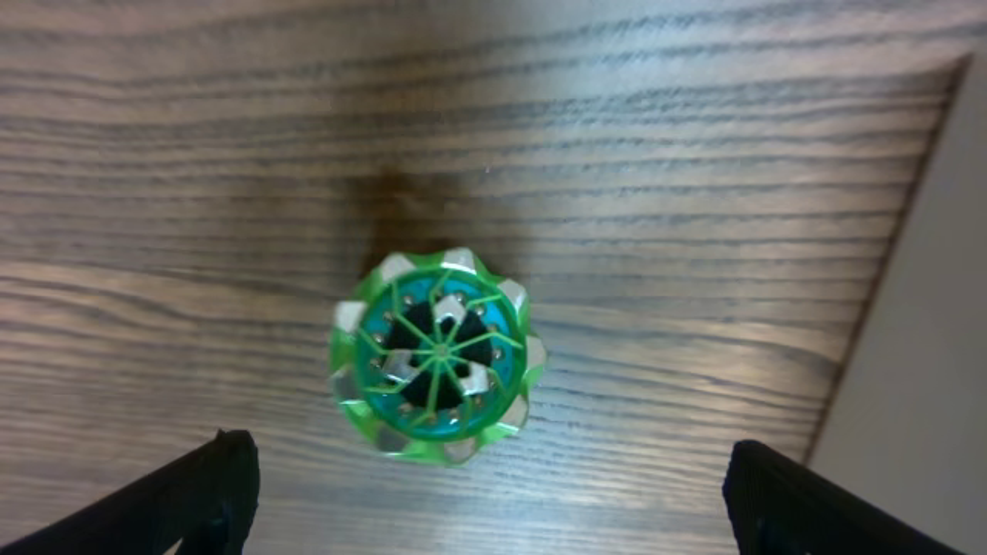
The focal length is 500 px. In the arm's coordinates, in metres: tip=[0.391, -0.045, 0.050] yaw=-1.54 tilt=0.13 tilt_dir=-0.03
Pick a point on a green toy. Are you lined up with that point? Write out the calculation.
Green toy: at (437, 352)
Spot straight below the gripper: (491, 391)
Gap right in the picture ≈ -0.013 m
Gap up in the picture ≈ 0.009 m
Picture right, in the arm's axes = (cos(yaw), sin(yaw)) = (cos(-1.54), sin(-1.54)) = (0.031, -1.000)
Picture up, in the arm's axes = (-sin(yaw), cos(yaw)) = (1.000, 0.031)
Move = gap right * picture right + gap up * picture up = -0.013 * (0.031, -1.000) + 0.009 * (1.000, 0.031) = (0.009, 0.013) m
New position = tip + move = (0.391, -0.045) + (0.009, 0.013) = (0.400, -0.032) m
Length of the move = sqrt(0.009^2 + 0.013^2) = 0.016 m
Lined up (within 0.02 m)? 0.016 < 0.02, so yes
